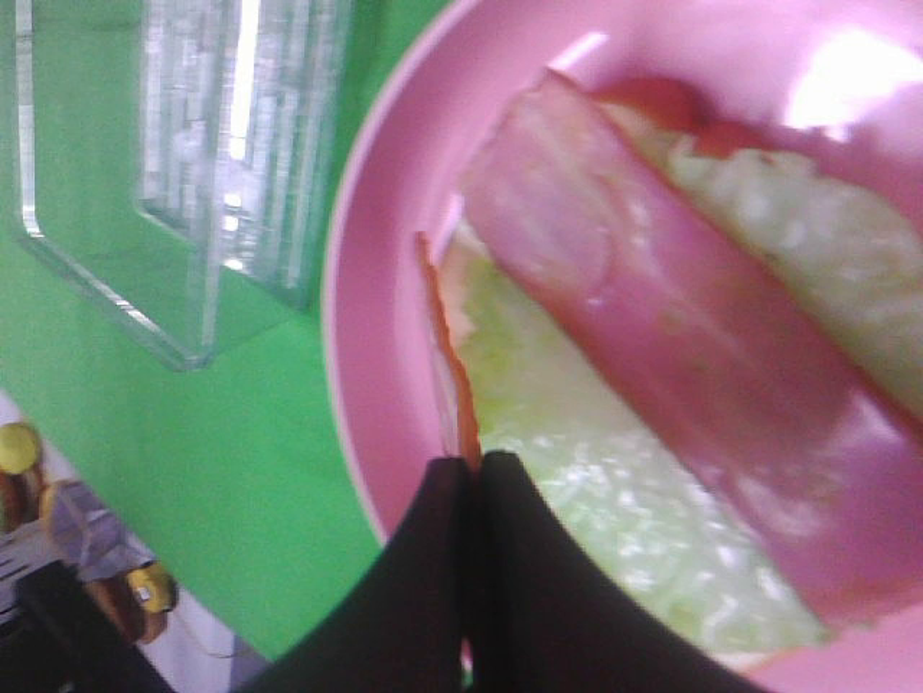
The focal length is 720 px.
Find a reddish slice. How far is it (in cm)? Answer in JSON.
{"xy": [687, 325], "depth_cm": 14.1}
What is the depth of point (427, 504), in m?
0.099
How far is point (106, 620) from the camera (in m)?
0.447
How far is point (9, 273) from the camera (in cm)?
44.9
